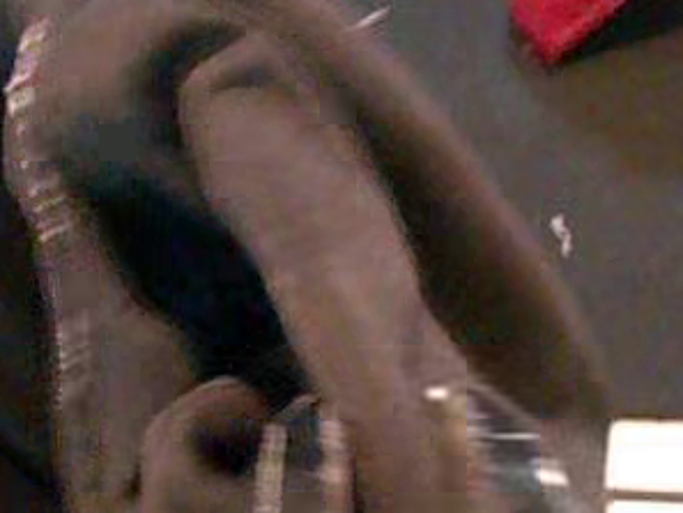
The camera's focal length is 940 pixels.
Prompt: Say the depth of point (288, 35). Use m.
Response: Around 0.117 m

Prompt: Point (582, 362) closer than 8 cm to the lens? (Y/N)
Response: N

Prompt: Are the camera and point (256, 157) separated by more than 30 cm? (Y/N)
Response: N

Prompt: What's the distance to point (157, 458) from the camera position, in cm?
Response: Around 10.7 cm

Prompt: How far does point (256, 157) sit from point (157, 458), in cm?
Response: Around 3.7 cm

